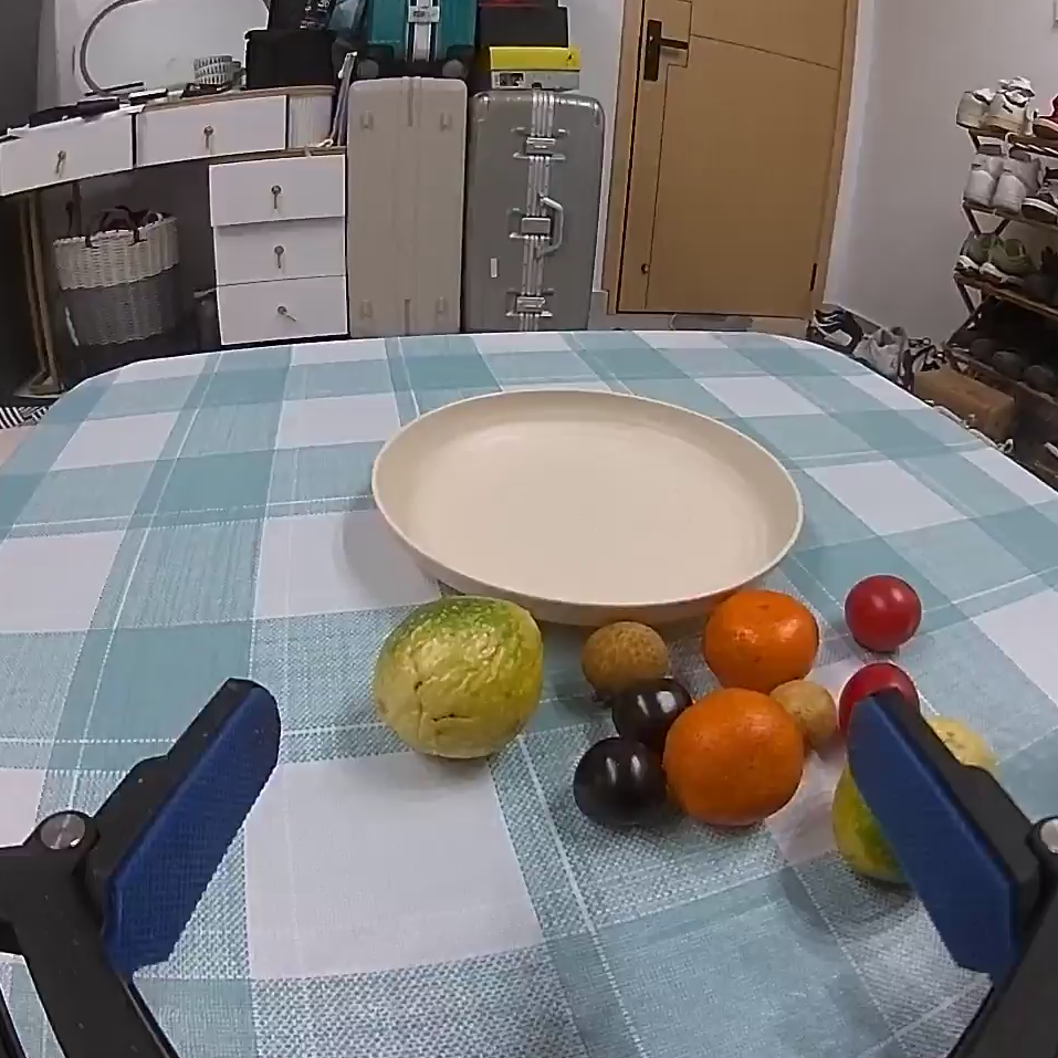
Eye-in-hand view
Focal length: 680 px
Not the pixel distance, the real one: how far is the green-yellow fruit at (459, 672) from the cream plate at (588, 507)? In inches, please.
6.4 in

would the green-yellow fruit at (459, 672) be more than 5 in across
Return a boolean.
false

Guess how far the green-yellow fruit at (459, 672) is from the lens. In inches, please.
7.1 in

What distance is the cream plate from the camera at? In inches, please.
13.1 in

